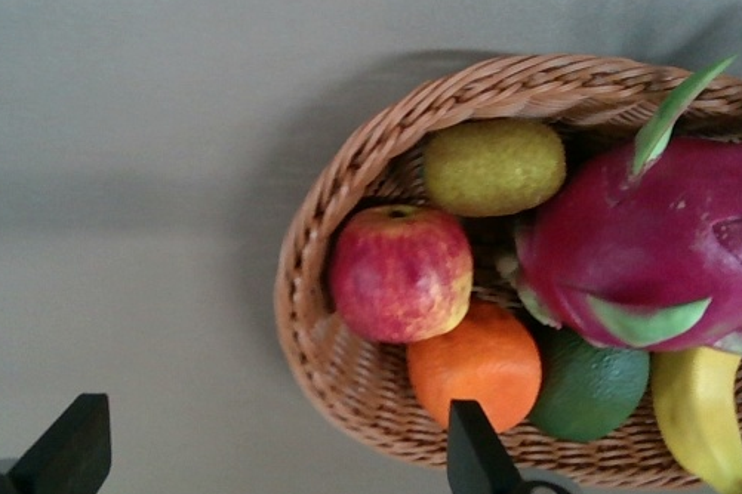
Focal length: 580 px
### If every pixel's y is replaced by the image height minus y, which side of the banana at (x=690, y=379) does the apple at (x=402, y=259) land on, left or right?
Left.

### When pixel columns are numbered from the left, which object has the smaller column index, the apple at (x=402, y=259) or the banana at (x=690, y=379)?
The apple.

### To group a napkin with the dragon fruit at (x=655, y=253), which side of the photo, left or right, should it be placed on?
Right.

